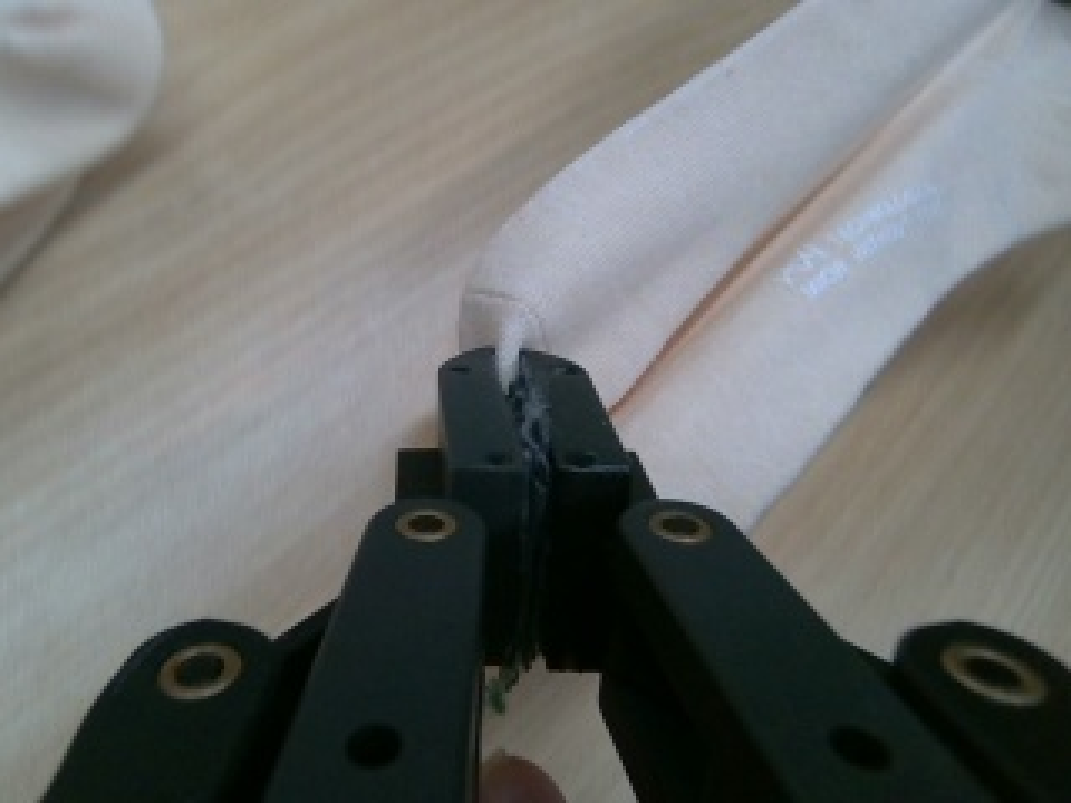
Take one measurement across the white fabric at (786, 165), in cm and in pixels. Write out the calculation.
Real span: about 5.4 cm
Edges: (709, 72), (916, 322)
Span in pixels = sqrt((916 - 709)^2 + (322 - 72)^2) = 325 px
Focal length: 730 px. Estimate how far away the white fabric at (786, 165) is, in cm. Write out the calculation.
Depth = focal length * real span / span in pixels = 730 * 5.4 / 325 = 12.1 cm
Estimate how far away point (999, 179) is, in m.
0.143
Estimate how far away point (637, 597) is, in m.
0.067
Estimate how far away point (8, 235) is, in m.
0.127
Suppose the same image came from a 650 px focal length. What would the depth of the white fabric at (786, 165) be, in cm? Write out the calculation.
Depth = focal length * real span / span in pixels = 650 * 5.4 / 325 = 10.8 cm
